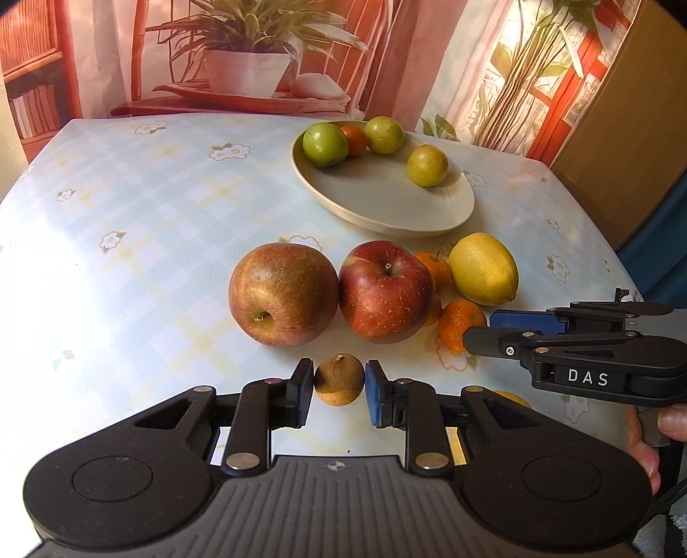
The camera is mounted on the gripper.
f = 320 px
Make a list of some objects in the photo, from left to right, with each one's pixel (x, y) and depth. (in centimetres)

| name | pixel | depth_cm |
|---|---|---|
| red apple | [280, 294] | 16.2 |
| green lime | [325, 144] | 29.1 |
| white plate | [369, 190] | 31.0 |
| green lime | [385, 136] | 33.1 |
| red apple | [386, 293] | 17.8 |
| green lime | [427, 165] | 31.3 |
| yellow lemon | [484, 271] | 22.5 |

